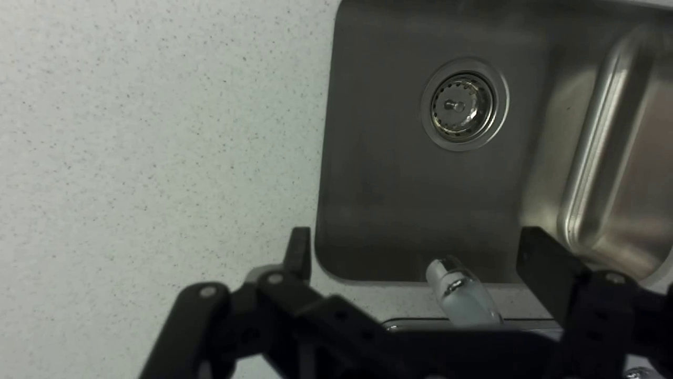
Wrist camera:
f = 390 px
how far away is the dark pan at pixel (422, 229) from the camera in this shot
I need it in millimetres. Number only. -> Dark pan not found
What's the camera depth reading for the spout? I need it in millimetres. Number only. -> 205
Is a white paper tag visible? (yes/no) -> No
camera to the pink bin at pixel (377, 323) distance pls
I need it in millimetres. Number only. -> Not found
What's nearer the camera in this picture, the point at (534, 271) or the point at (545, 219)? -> point at (534, 271)
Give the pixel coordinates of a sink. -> (383, 178)
